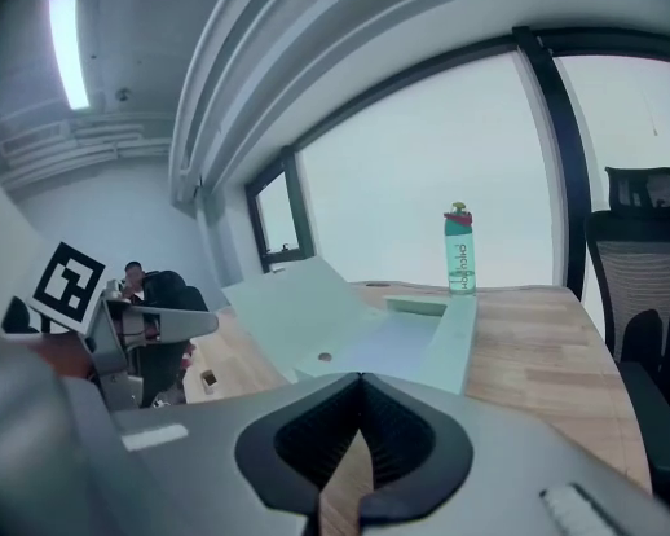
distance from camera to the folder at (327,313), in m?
0.482
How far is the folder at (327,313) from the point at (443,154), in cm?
89.1
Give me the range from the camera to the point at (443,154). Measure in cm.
77.1
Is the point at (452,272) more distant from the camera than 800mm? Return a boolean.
False
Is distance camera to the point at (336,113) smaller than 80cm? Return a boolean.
False
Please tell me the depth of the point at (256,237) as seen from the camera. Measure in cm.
223.7
